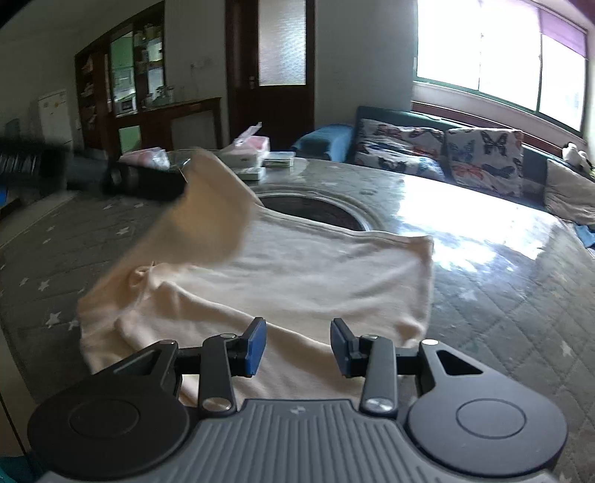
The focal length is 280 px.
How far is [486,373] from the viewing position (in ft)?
0.197

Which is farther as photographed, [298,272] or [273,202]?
[273,202]

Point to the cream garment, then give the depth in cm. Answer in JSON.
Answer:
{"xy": [298, 274], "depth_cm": 29.0}

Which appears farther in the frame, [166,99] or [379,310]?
[166,99]

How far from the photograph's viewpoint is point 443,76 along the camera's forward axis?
1.982 meters

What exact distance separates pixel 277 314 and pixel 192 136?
272.4cm

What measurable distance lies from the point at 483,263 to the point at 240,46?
2.739 meters

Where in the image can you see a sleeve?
(209, 208)

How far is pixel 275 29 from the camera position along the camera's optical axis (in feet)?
6.437

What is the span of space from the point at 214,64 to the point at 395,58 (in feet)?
5.335

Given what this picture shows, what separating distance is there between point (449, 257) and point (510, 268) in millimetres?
100

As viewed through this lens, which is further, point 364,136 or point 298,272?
point 364,136

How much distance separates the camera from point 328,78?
184.9 centimetres

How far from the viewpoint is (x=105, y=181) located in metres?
0.091

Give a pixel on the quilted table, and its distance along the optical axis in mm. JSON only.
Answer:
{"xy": [502, 297], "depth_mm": 253}

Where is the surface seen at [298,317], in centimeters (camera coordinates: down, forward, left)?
(5.2, 23.8, -0.1)

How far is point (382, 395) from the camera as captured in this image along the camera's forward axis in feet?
0.197

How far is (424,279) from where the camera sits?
27.0cm

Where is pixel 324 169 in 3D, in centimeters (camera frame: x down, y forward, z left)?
(-19.3, 58.6, -6.0)

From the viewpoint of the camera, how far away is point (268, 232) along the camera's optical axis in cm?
36.4
